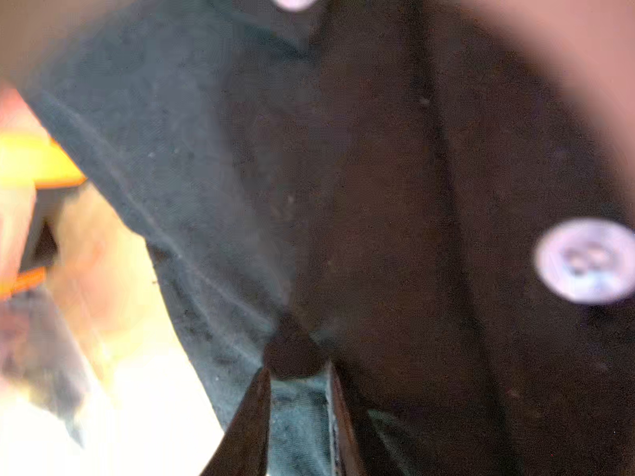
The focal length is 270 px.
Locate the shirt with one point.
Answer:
(183,173)

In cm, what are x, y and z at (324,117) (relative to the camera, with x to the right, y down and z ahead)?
(0.2, -3.2, 7.6)

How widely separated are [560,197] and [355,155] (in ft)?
0.160

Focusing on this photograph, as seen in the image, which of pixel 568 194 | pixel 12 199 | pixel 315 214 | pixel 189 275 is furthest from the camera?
pixel 12 199

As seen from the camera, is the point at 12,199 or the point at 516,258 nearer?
the point at 516,258

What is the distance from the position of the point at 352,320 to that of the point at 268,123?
0.064 m

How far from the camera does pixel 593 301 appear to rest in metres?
0.065

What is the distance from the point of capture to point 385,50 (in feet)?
0.229

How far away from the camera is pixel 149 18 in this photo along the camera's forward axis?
81 mm

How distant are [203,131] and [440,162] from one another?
0.072 meters

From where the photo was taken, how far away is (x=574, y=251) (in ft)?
0.215

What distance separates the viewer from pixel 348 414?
0.074 m

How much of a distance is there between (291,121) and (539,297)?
7.8cm

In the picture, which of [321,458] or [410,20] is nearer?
[410,20]

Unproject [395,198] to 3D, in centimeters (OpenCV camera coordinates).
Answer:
(2.2, -1.1, 7.9)

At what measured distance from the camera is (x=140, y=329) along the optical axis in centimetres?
17.8

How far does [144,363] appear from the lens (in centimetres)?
18.7

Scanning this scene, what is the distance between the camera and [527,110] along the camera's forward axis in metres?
0.067
